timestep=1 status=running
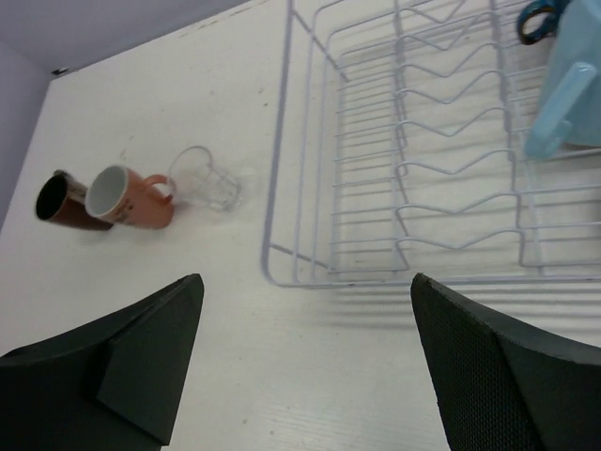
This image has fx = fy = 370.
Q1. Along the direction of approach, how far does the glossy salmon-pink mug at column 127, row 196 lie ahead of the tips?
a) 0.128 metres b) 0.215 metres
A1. b

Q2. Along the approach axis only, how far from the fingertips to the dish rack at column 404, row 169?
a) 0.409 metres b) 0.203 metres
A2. b

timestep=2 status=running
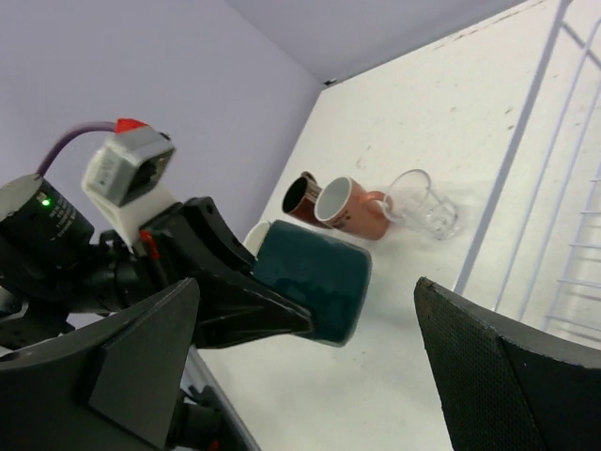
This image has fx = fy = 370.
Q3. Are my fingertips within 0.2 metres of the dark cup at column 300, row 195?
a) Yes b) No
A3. b

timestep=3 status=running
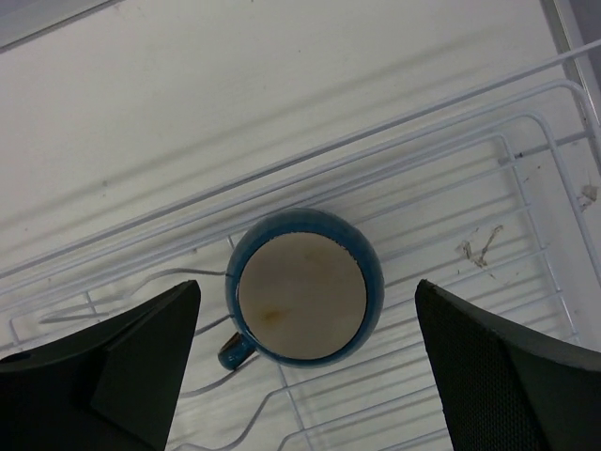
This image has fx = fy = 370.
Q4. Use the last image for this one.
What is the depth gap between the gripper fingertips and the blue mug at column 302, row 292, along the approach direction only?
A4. 0.010 metres.

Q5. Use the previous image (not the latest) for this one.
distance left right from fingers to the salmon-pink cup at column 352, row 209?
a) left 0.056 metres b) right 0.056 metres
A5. b

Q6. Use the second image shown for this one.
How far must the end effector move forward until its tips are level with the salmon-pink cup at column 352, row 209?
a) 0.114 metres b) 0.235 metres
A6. b

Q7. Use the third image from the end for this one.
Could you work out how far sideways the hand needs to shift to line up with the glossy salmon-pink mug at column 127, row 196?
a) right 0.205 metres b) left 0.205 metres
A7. b

